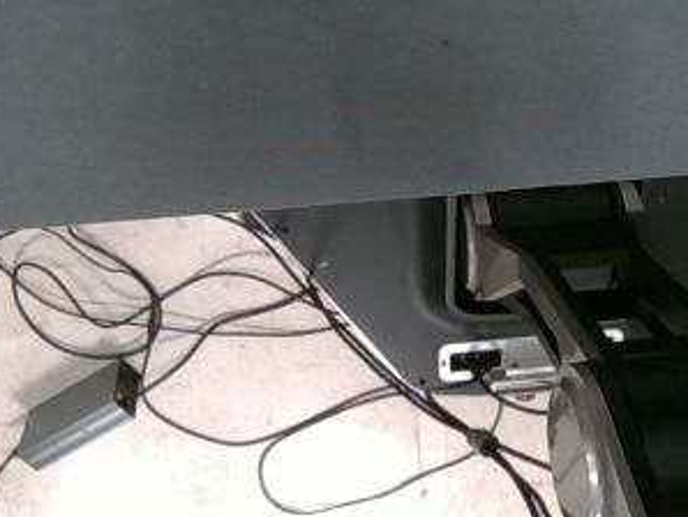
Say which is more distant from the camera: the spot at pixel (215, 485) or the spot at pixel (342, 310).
the spot at pixel (215, 485)
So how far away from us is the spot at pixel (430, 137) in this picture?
around 8.8 inches
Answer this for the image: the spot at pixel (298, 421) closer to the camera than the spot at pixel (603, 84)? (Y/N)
N
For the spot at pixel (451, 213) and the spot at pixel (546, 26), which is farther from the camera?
the spot at pixel (451, 213)
